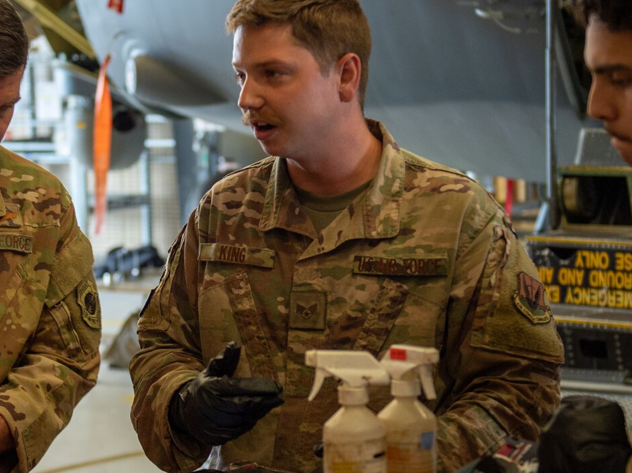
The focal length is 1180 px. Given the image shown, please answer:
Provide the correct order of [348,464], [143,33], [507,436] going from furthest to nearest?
[143,33] → [507,436] → [348,464]

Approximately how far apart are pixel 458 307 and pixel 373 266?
18cm

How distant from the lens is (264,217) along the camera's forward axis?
2.39 metres

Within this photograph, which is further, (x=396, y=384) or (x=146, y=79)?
(x=146, y=79)

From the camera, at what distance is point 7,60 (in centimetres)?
220

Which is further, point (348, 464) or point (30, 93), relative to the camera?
point (30, 93)

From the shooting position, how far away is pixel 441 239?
7.50 ft

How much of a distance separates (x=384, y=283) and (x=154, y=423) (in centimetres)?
52

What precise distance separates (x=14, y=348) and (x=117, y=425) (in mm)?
4242

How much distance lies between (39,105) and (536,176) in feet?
33.3

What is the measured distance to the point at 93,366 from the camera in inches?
95.7

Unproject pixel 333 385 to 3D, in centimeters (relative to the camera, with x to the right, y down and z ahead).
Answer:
(4, 30, 241)

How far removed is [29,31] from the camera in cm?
929

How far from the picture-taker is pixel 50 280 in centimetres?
239

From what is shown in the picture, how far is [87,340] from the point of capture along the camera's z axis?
2426 millimetres

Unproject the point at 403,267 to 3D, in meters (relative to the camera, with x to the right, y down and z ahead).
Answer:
(0.17, 0.06, 2.27)

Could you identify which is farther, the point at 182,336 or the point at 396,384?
the point at 182,336

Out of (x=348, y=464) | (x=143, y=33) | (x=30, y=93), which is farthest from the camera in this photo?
(x=30, y=93)

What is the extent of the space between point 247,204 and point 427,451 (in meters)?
0.87

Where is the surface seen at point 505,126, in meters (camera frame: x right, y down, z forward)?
(0.89, -0.52, 5.52)

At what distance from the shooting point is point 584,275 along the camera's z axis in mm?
4886

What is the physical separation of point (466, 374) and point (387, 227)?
1.06ft

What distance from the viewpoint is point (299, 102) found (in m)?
2.23
